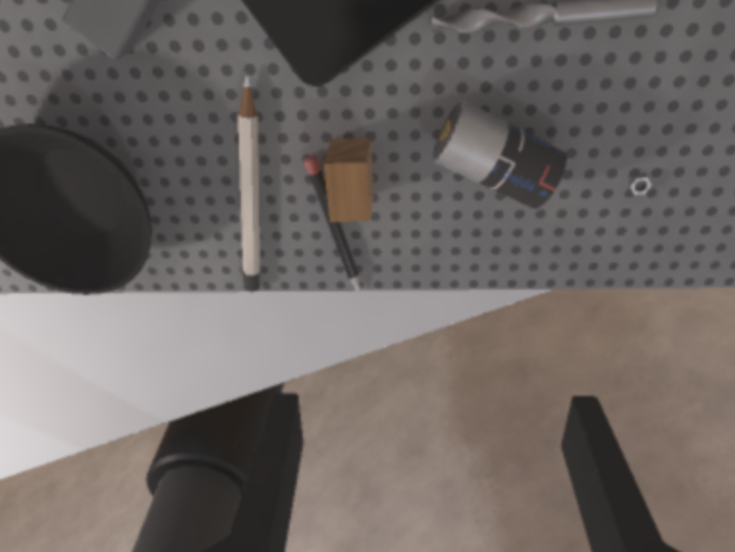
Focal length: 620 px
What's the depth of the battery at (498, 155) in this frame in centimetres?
31
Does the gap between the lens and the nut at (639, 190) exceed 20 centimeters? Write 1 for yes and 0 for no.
1
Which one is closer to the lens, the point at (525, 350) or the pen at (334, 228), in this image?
pen at (334, 228)
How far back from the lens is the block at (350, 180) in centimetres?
32
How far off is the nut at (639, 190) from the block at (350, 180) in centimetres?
16
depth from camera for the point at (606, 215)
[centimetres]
36
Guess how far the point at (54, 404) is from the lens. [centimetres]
48
